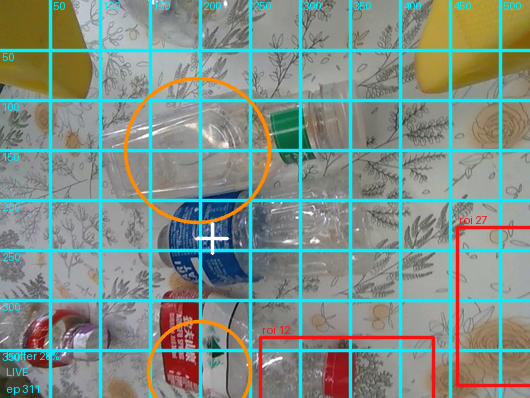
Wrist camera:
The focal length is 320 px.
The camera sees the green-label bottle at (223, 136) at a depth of 180 mm.
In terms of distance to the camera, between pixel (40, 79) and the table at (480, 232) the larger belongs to the table at (480, 232).
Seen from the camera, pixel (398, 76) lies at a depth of 193 mm.
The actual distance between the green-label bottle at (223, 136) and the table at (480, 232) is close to 166 mm.
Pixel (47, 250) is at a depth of 344 mm.
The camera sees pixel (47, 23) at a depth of 75 mm.
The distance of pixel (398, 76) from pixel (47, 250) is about 371 mm.
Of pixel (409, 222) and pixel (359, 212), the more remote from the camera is pixel (409, 222).
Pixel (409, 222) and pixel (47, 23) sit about 207 mm from each other.
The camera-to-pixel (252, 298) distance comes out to 266 mm.
